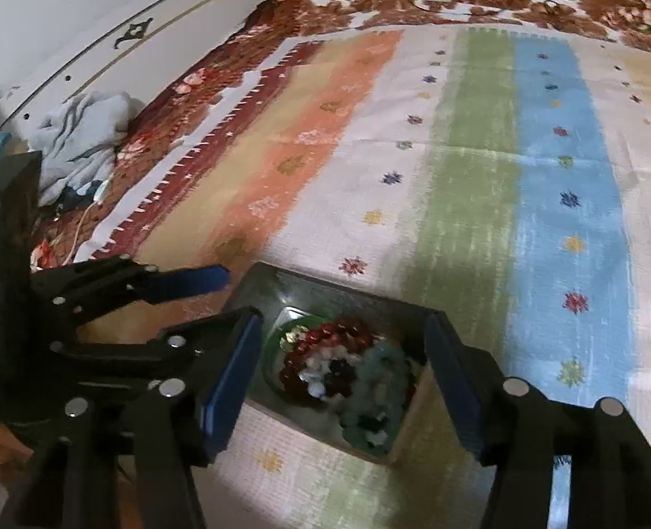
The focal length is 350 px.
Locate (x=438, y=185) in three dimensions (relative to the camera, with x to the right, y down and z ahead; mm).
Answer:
(114, -79, 334)

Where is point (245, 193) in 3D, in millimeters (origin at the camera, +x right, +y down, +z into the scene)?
(-99, -87, 414)

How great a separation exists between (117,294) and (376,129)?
364mm

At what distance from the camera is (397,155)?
379 mm

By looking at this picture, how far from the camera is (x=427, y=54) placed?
51.3 centimetres

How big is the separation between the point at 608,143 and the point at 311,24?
777 millimetres

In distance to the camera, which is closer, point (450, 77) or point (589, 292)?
point (589, 292)

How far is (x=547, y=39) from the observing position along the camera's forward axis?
457mm

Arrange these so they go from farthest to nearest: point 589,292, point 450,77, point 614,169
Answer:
point 450,77 > point 614,169 > point 589,292

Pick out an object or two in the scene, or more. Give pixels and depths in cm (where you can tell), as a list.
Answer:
- pale blue-green bead bracelet (386, 373)
- rumpled pale cloth (80, 135): 53.0 cm

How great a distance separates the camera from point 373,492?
19.5 cm

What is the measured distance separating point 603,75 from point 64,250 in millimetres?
913

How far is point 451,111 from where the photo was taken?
40.3 cm

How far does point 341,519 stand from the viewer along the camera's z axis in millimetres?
191

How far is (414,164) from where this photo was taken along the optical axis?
36.2 cm

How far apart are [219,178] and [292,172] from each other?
11.5cm

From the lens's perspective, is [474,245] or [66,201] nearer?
[474,245]

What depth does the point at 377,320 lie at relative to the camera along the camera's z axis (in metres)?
0.235
